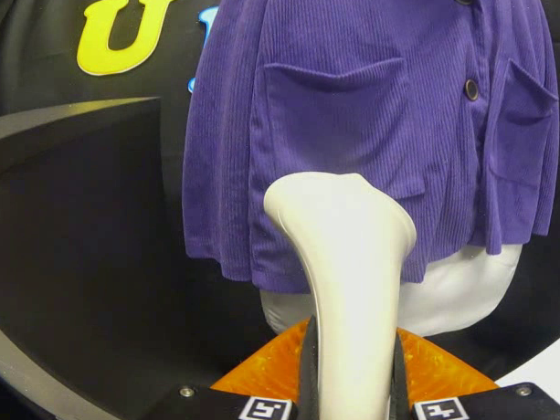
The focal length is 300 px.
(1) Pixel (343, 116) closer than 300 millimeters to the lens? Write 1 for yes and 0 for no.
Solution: 1
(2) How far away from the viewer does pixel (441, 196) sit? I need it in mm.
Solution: 242 millimeters.
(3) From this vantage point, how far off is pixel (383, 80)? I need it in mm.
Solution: 222 millimeters.
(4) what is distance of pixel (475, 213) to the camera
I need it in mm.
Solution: 261 millimeters.
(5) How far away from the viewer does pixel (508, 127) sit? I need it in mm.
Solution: 226 millimeters.
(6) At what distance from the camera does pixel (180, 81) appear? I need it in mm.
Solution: 719 millimeters.
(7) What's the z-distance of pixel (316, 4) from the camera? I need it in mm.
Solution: 202 millimeters.
